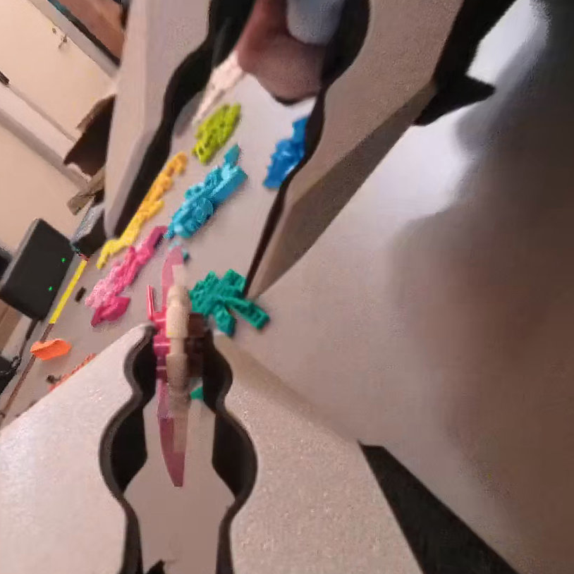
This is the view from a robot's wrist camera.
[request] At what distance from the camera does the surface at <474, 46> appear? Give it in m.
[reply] 0.159 m
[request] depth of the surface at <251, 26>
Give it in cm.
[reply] 21.6 cm
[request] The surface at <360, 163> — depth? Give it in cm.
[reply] 15.0 cm
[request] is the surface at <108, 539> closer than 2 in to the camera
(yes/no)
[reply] no
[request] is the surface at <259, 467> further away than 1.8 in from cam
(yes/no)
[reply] yes
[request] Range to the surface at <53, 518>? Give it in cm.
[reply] 7.1 cm
